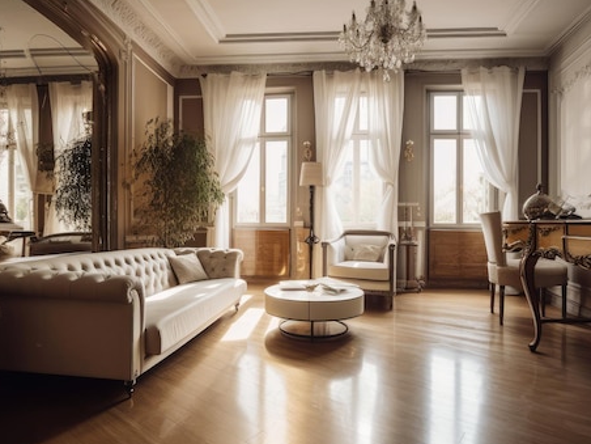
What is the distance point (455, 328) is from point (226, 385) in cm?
189

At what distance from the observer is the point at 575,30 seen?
3954 mm

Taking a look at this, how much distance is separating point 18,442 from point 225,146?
3.81 metres

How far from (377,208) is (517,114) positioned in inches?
75.4

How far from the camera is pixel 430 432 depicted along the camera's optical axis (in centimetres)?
150

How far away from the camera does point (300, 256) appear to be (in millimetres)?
4790

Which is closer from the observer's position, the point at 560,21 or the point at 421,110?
the point at 560,21

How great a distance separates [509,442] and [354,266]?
2.35 meters

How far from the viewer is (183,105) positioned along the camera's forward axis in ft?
16.5

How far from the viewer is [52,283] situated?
1.82 m

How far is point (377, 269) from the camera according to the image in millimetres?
3640

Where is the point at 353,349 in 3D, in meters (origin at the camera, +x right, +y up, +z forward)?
(0.38, -0.83, 2.51)

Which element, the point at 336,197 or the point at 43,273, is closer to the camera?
the point at 43,273

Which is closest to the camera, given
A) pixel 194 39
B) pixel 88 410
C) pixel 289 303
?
pixel 88 410

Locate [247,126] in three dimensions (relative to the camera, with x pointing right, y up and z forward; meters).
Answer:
(-0.58, 1.17, 4.84)

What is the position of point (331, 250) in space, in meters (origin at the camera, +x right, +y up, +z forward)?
(0.37, -0.29, 3.95)

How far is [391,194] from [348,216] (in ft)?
1.97

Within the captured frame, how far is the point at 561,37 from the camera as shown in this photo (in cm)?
420

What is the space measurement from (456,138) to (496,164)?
0.57 m

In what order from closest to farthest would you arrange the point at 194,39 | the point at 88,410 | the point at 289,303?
the point at 88,410
the point at 289,303
the point at 194,39

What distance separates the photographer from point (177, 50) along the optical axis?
182 inches

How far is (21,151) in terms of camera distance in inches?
93.4

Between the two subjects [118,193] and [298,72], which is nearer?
[118,193]
